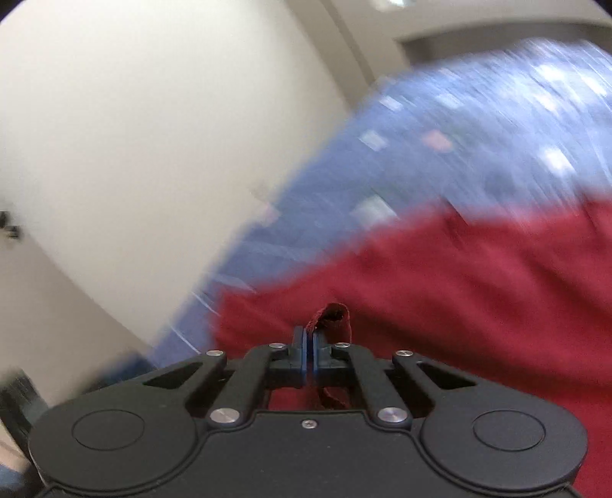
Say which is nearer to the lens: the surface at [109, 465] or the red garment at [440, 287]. In the comparison between the surface at [109, 465] and the red garment at [440, 287], the closer to the camera is the surface at [109, 465].
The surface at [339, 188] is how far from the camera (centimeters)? The camera is separated from the surface at [339, 188] by 48.2 centimeters.
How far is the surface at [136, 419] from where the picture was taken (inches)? In camera coordinates, the surface at [136, 419] has a depth of 1.9 inches.
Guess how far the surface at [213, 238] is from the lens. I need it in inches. The surface at [213, 238] sits 49.8 inches from the camera.
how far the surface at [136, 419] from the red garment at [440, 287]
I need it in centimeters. As the crow flies, the surface at [136, 419] to the red garment at [440, 287] is 23.3 centimeters.
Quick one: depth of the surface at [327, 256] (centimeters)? The distance from the camera to the surface at [327, 256] is 37.2 centimeters.
